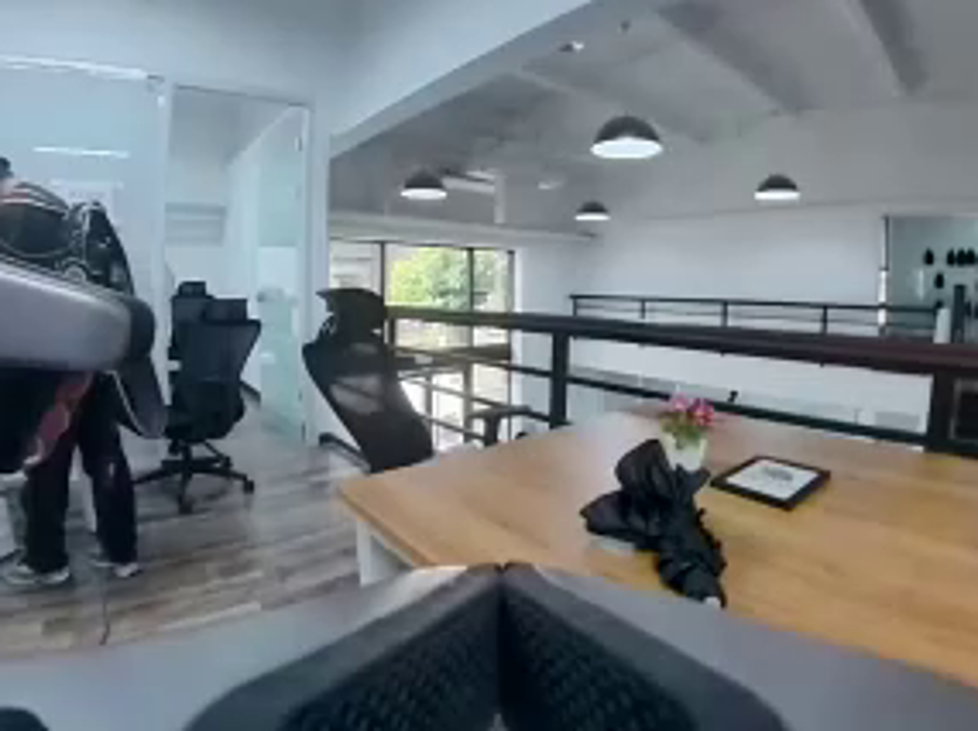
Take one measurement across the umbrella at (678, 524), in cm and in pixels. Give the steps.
Real span: about 17.2 cm
Edges: (616, 479), (727, 560)
Span in pixels = sqrt((727 - 616)^2 + (560 - 479)^2) = 137 px
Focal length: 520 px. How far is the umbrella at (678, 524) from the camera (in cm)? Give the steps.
Distance = focal length * real span / span in pixels = 520 * 17.2 / 137 = 65.3 cm
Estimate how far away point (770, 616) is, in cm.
49.0
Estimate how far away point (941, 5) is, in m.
3.147
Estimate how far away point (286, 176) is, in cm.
343.5
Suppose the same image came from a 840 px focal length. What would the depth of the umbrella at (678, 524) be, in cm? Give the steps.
Distance = focal length * real span / span in pixels = 840 * 17.2 / 137 = 105.5 cm
